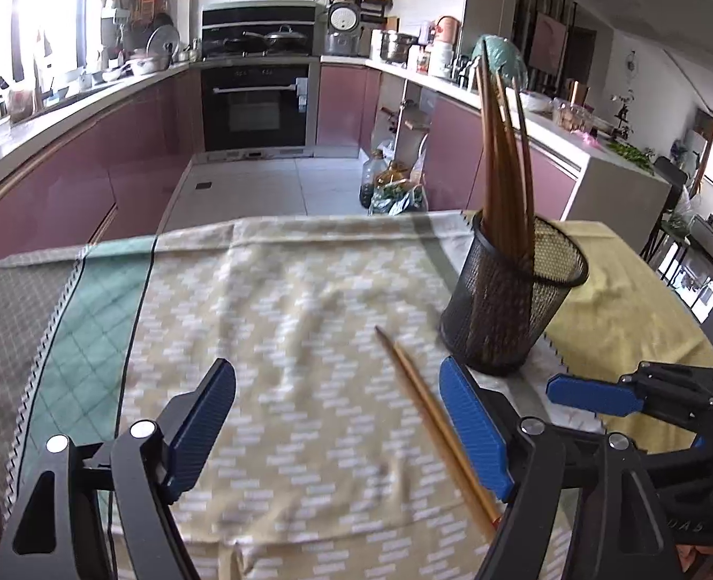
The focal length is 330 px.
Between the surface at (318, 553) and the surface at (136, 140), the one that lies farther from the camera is the surface at (136, 140).
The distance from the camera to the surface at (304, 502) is 152 mm.
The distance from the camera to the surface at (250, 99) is 1921 mm.
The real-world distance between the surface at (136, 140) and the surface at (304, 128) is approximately 1394 mm.
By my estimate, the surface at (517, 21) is 2258 mm from the camera.
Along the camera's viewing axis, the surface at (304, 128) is 2182 mm out.
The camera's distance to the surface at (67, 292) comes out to 223 mm.
